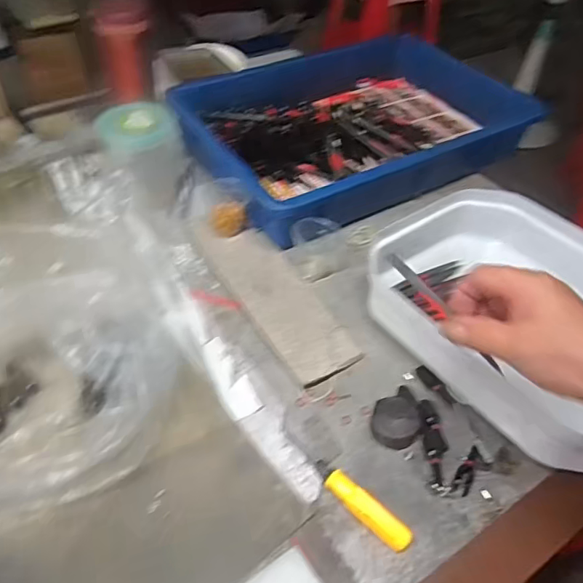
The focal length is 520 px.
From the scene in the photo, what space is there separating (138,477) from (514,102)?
700 millimetres

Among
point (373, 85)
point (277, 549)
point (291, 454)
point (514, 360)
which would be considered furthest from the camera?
point (373, 85)

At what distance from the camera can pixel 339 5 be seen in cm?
214.7

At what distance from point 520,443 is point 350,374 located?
14.7 centimetres

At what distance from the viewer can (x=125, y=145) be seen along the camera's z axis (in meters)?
0.537

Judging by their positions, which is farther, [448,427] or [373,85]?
[373,85]

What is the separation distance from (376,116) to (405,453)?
0.502m

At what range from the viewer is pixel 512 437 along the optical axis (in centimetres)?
43.3

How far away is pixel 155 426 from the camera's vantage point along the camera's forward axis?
42.1 cm

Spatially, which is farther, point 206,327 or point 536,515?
point 206,327

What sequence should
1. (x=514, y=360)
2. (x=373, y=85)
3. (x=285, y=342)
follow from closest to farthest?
(x=514, y=360)
(x=285, y=342)
(x=373, y=85)

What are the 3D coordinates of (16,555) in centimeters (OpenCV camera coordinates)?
(-18.9, 18.1, 35.2)

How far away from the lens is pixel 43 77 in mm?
1859

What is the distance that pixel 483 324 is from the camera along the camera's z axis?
322 mm

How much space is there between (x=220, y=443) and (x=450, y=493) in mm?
182

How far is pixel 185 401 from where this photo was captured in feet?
1.448

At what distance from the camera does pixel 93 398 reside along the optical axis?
432 millimetres

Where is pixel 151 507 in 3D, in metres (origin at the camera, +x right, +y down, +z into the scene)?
(-0.103, 0.158, 0.380)

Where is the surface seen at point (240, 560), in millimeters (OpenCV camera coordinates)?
(-36, 186, 362)

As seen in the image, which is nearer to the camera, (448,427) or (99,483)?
(99,483)

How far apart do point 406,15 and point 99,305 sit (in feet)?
6.518

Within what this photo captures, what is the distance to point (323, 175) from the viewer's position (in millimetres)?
674

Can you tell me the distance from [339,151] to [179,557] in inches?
19.86
